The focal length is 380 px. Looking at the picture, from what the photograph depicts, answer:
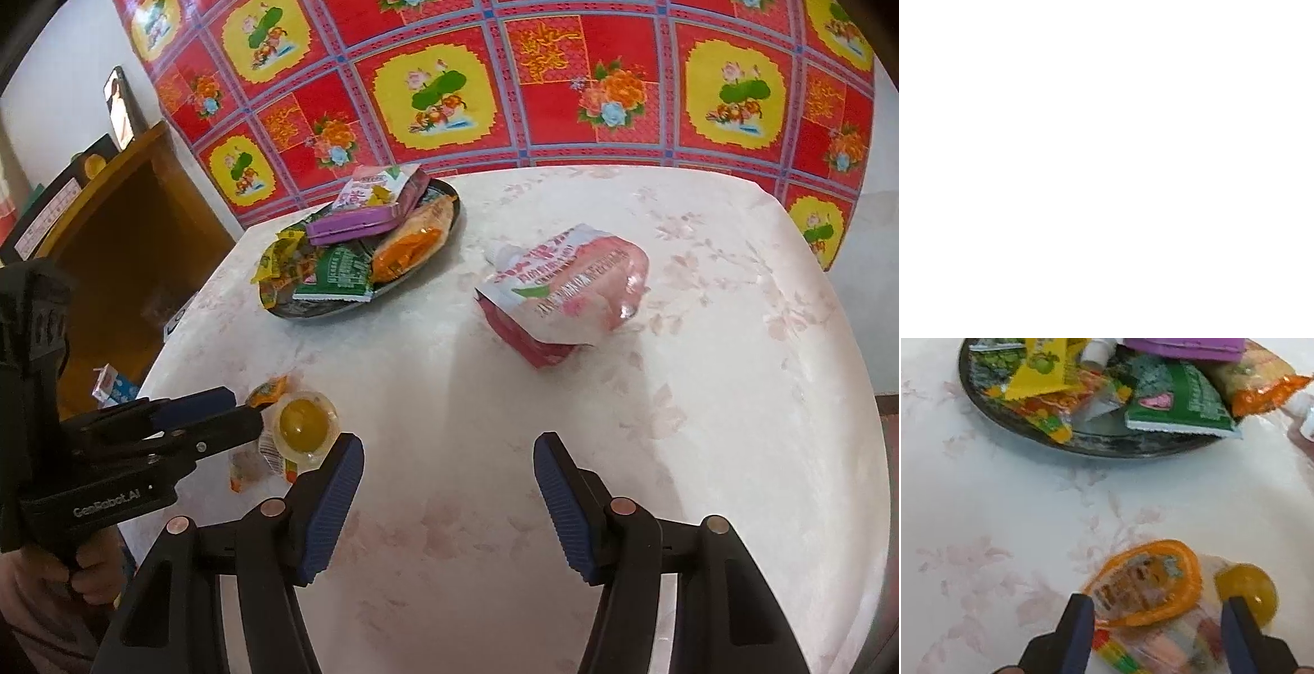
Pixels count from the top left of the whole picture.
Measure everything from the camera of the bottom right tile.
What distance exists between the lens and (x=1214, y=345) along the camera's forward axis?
15.8cm

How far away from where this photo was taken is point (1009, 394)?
0.486ft

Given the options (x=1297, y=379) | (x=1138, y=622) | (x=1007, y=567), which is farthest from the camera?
(x=1297, y=379)

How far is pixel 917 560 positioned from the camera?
14.4 cm

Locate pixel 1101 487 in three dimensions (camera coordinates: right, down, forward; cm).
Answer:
(-0.3, -0.9, 17.4)

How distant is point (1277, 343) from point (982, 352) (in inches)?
9.40

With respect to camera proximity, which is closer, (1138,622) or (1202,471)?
(1138,622)

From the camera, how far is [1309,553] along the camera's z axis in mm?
167

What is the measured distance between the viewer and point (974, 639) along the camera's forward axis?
0.13 meters

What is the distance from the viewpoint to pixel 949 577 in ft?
0.47

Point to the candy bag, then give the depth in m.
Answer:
[1150,616], 0.122 m

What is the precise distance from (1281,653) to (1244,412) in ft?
0.42

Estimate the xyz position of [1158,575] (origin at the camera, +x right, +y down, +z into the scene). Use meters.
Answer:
(0.018, 0.025, 0.130)

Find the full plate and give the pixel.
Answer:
(1108, 446)

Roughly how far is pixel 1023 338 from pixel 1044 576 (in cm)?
11.7

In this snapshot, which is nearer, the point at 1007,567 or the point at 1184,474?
the point at 1007,567

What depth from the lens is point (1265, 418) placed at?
0.22 metres

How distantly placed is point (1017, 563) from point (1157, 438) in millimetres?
89

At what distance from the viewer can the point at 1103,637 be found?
0.415ft
